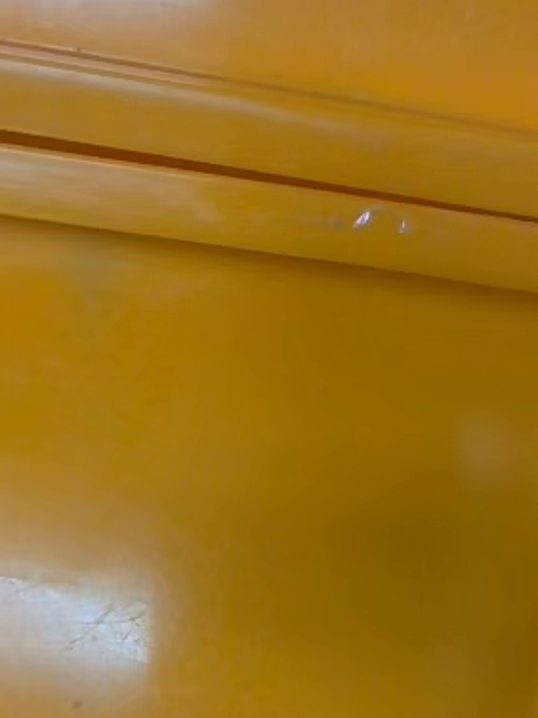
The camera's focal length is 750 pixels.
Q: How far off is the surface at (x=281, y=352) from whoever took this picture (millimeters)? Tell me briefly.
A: The camera is separated from the surface at (x=281, y=352) by 244 millimeters.
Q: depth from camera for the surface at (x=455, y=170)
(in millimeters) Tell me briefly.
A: In this image, the depth of the surface at (x=455, y=170) is roughly 167 millimeters.
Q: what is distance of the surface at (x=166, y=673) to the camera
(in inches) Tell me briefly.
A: From the viewpoint of this photo, the surface at (x=166, y=673) is 11.1 inches away.
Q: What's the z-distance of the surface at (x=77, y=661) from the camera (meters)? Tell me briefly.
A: Seen from the camera, the surface at (x=77, y=661) lies at a depth of 0.278 meters.
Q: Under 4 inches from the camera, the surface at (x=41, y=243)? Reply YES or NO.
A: NO
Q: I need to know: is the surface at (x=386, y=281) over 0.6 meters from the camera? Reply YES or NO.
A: NO
